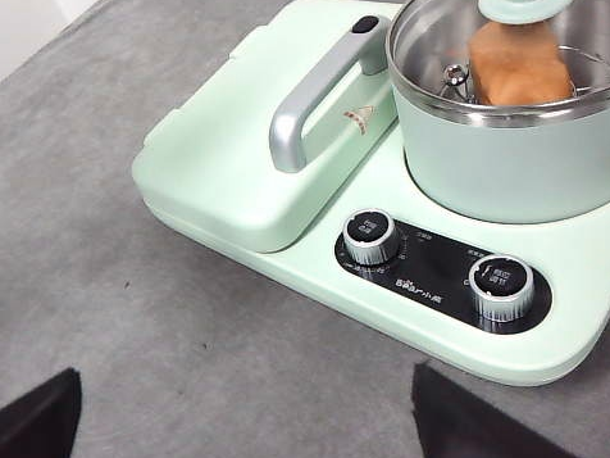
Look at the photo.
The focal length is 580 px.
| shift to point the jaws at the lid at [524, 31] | 0.16 m to the right; 0.07 m up |
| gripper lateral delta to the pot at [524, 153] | 0.15 m to the right |
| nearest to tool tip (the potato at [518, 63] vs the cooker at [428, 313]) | the cooker |
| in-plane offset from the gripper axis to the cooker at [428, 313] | 0.11 m to the right; 0.09 m down |
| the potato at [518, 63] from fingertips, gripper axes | 0.15 m to the right; 0.05 m up; 0.24 m forward |
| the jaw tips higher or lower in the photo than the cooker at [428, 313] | lower |
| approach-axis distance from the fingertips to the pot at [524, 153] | 0.21 m |
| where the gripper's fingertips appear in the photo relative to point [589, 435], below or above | above |
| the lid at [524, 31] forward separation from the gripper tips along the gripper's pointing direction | 0.24 m |
